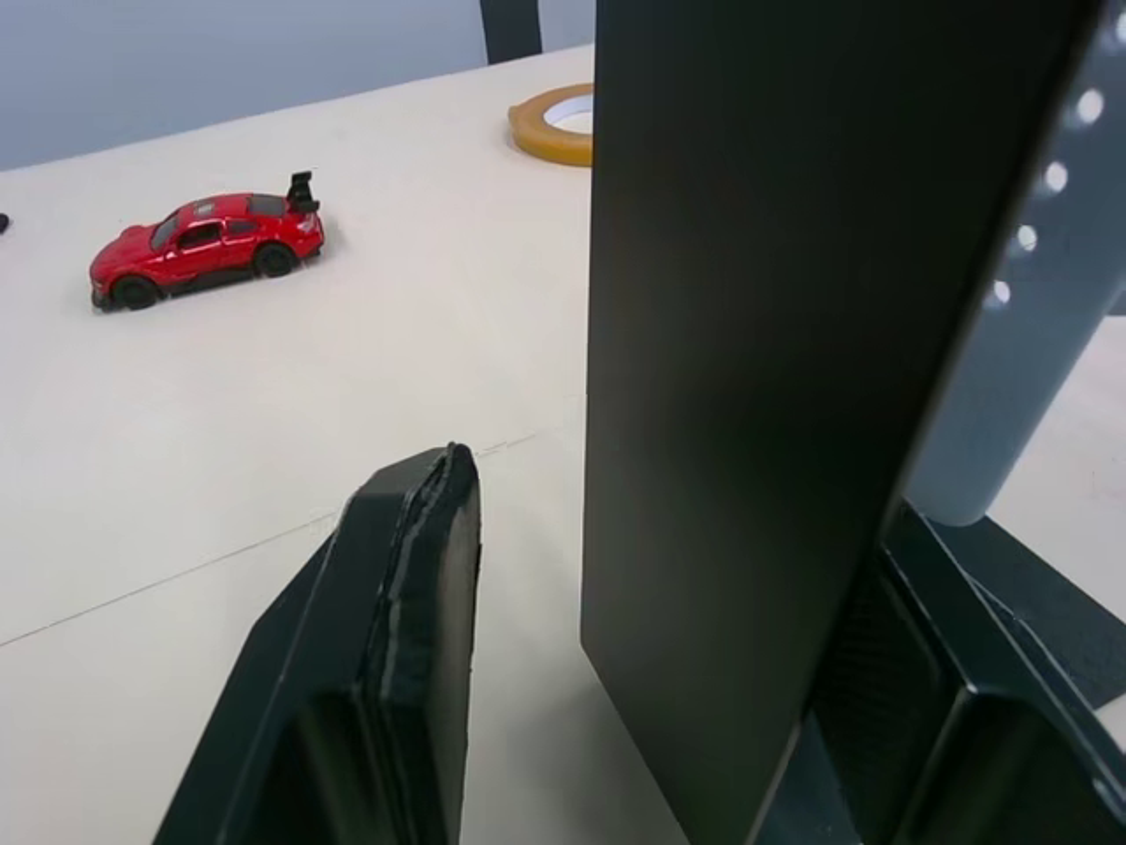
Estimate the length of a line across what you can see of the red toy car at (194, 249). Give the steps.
Physical size ≈ 9.9 cm
Edges: (91, 278), (317, 216)
Apparent size = √((317 − 91)² + (278 − 216)²) = 234 px
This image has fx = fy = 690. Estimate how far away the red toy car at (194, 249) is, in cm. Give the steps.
Distance from the camera = focal length × physical size ÷ apparent size = 690 × 9.9 ÷ 234 = 29.2 cm
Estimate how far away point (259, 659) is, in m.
0.060
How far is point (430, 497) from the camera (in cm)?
7.4
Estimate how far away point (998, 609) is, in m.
0.062
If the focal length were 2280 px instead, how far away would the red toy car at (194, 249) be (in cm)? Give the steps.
Distance from the camera = focal length × physical size ÷ apparent size = 2280 × 9.9 ÷ 234 = 96.5 cm
